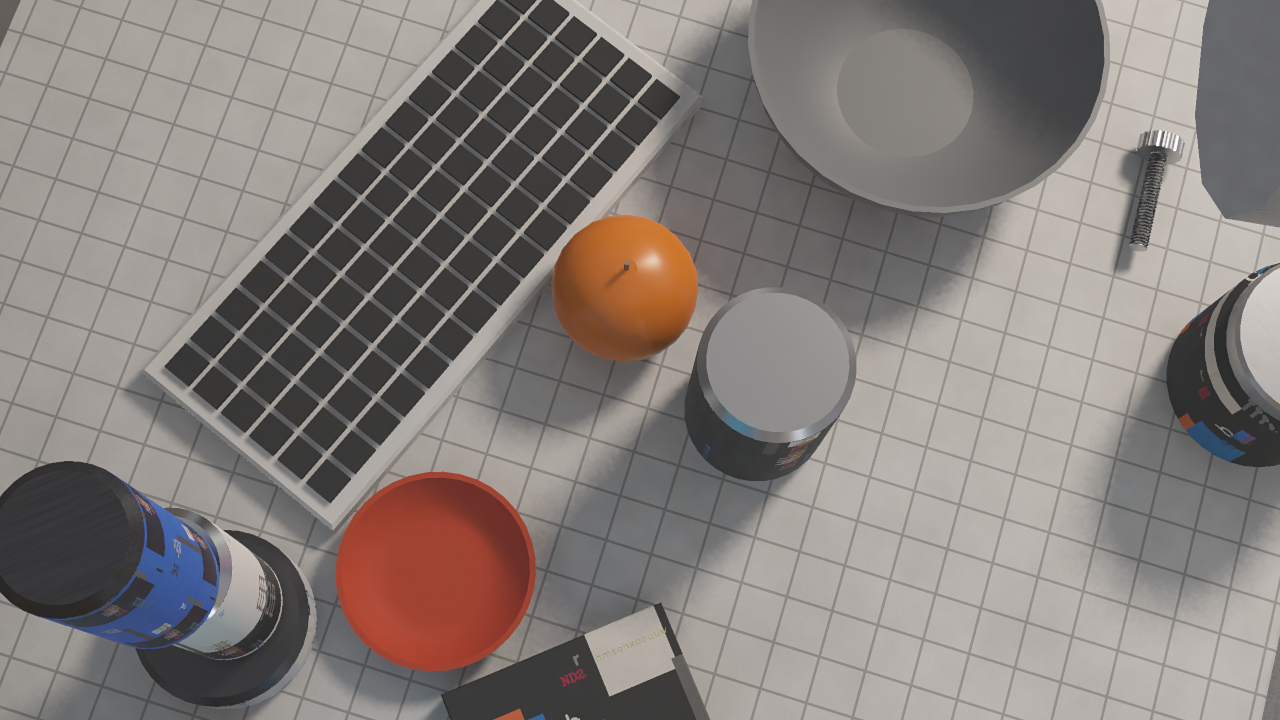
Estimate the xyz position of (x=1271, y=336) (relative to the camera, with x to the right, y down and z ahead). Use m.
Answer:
(0.299, -0.011, 0.827)

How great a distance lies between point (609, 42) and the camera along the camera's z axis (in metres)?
0.941

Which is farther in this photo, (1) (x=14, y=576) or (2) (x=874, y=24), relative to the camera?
(2) (x=874, y=24)

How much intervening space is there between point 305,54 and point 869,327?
33.8 centimetres

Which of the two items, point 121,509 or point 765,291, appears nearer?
point 121,509

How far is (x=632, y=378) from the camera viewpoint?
2.990ft

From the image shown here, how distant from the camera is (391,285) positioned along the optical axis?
0.902 meters

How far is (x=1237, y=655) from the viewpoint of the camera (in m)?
0.887

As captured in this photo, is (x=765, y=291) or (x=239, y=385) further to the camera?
(x=239, y=385)

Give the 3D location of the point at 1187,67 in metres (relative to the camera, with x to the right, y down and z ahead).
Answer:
(0.302, -0.161, 0.964)

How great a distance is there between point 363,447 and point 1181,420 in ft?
1.382

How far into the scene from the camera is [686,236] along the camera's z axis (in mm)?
931

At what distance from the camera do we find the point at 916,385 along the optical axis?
36.04 inches

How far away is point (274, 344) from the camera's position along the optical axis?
89.4 cm

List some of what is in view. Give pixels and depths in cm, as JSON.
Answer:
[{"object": "bowl", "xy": [930, 94], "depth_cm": 95.1}, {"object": "can", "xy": [103, 557], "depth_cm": 57.9}]

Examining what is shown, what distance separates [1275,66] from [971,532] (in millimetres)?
601

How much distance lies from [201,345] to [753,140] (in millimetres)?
311

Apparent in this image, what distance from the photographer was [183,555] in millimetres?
644
